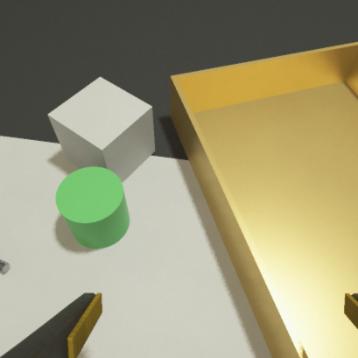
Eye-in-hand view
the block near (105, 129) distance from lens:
22.4 centimeters
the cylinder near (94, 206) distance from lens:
20.4 centimeters
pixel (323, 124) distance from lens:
29.3 centimeters
